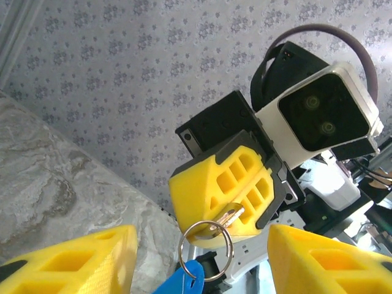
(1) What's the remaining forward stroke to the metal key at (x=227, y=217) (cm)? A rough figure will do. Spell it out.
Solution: two centimetres
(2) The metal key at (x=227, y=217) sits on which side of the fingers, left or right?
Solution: right
